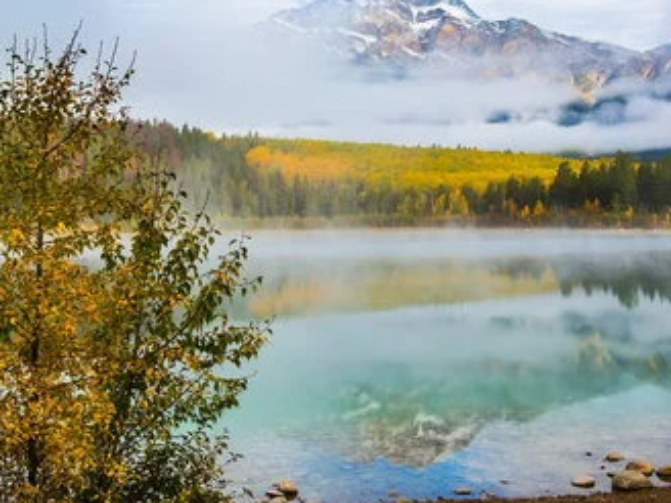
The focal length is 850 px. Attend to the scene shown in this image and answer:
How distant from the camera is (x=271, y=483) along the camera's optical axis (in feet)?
92.2

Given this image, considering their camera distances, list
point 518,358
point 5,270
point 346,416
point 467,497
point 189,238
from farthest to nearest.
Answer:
point 518,358 → point 346,416 → point 467,497 → point 189,238 → point 5,270

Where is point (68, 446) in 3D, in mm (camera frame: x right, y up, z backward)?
(-2937, -2145, -9303)

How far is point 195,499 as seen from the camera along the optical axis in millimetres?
12780

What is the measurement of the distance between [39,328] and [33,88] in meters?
3.28

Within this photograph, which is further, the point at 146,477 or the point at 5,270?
the point at 146,477

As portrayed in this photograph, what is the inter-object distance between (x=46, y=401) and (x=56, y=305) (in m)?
1.12

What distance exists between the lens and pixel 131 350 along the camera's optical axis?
11.4 m

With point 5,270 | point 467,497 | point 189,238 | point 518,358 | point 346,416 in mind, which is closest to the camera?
point 5,270

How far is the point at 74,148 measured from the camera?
11057mm

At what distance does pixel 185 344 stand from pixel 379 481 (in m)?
18.9

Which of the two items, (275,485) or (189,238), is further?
(275,485)

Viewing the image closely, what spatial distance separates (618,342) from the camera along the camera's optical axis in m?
61.7

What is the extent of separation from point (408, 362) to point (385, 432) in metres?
17.9

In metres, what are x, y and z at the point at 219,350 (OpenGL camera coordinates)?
(-1.59, -1.35, -11.69)

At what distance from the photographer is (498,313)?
262ft

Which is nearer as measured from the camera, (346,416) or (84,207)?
(84,207)

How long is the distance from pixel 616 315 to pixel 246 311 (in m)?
32.6

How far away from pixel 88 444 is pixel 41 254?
233 cm

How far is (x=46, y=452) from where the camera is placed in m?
9.80

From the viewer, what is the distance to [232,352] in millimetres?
12176

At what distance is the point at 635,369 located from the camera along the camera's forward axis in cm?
5117

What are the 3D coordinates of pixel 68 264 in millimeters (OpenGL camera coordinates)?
(-3279, -166, -10271)
